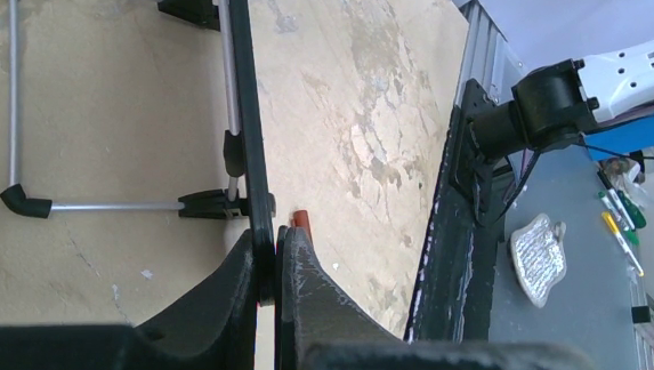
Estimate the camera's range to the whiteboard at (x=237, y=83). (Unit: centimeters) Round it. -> I'd say 14 cm.
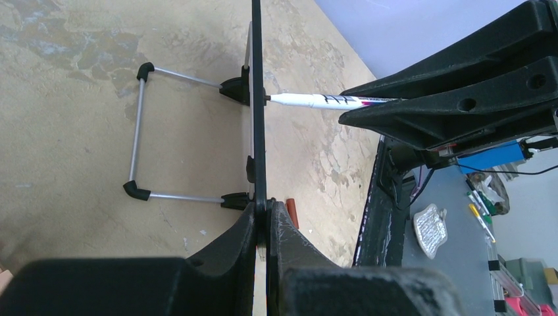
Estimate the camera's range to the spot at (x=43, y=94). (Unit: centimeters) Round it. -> I'd say 25 cm.
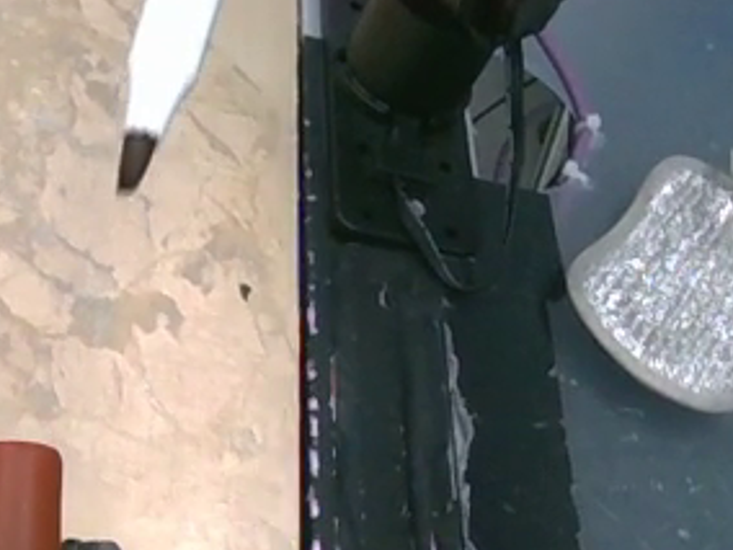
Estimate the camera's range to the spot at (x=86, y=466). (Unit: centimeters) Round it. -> I'd say 40 cm.
